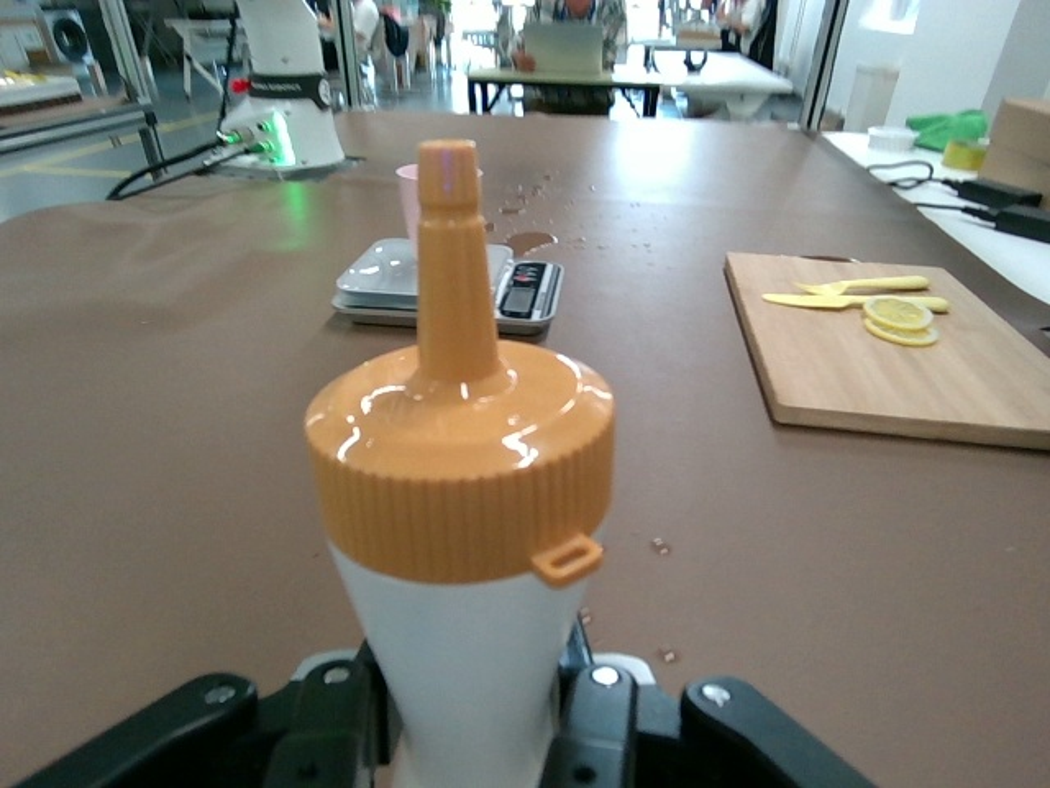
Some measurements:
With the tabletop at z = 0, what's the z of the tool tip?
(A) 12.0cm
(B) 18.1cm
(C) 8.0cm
(A)
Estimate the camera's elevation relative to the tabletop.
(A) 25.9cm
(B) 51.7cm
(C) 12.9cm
(A)
